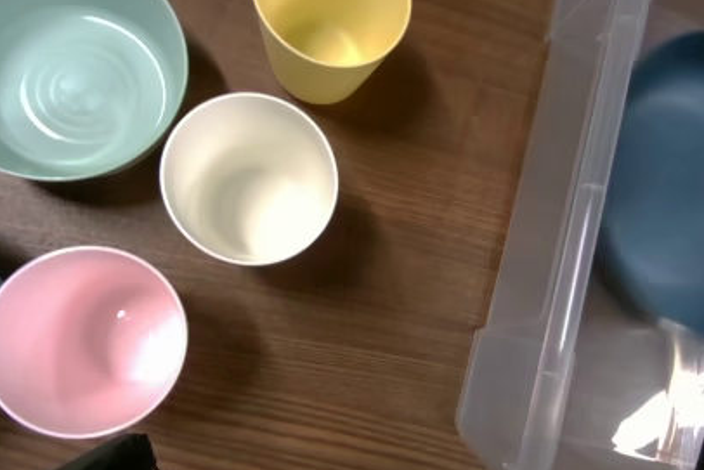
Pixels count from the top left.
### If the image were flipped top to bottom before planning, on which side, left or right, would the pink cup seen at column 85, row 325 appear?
left

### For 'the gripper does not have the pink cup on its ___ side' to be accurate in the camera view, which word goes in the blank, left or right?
right

